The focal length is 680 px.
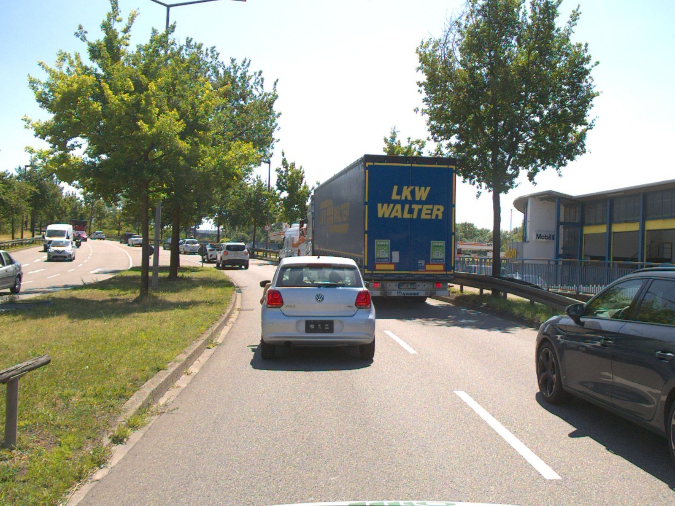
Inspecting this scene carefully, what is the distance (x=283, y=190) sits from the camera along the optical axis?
5497 cm

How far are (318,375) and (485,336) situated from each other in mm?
5017

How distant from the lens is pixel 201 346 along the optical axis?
33.9 ft

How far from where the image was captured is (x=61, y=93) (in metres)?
17.1

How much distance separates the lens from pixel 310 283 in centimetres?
1112

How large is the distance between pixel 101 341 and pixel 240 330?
3.29 m

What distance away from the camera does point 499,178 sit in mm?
19821

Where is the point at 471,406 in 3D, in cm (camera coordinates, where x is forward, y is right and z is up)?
(690, 137, -149)

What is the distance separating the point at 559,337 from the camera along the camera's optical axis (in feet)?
22.7

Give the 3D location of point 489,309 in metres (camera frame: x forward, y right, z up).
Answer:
(17.61, 3.96, -1.40)

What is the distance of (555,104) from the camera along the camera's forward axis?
61.1 feet

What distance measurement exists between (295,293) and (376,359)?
153 cm

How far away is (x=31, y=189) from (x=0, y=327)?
65316 mm

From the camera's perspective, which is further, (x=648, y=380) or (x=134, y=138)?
(x=134, y=138)

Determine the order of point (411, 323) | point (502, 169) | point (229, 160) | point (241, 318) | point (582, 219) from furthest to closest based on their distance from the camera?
point (582, 219) > point (502, 169) > point (229, 160) > point (241, 318) > point (411, 323)

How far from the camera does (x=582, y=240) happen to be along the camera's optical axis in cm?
4275

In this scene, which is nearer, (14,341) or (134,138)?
(14,341)

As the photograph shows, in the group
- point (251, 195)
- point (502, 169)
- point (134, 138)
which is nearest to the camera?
point (134, 138)

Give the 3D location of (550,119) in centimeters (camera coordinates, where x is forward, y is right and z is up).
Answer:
(1894, 600, 360)

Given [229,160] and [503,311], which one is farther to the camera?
[229,160]

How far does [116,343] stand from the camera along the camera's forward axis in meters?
10.2

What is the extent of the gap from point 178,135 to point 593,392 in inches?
524

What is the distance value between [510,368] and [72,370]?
219 inches
